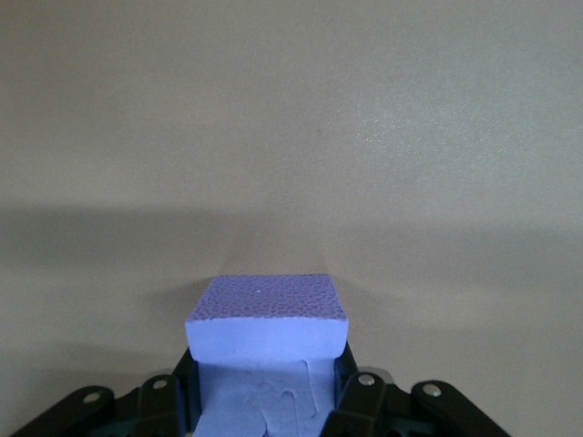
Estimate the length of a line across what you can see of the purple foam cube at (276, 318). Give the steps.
Real span: about 5.6 cm
Endpoints: (186, 320), (346, 317)
Apparent span = sqrt((346 - 186)^2 + (320 - 317)^2) = 160 px
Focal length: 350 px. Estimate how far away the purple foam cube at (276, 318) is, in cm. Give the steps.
Depth = focal length * real span / apparent span = 350 * 5.6 / 160 = 12.2 cm
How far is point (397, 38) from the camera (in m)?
0.17
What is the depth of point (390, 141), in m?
0.18
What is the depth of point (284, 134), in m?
0.18
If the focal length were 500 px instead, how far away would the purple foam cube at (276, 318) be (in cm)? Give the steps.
Depth = focal length * real span / apparent span = 500 * 5.6 / 160 = 17.5 cm
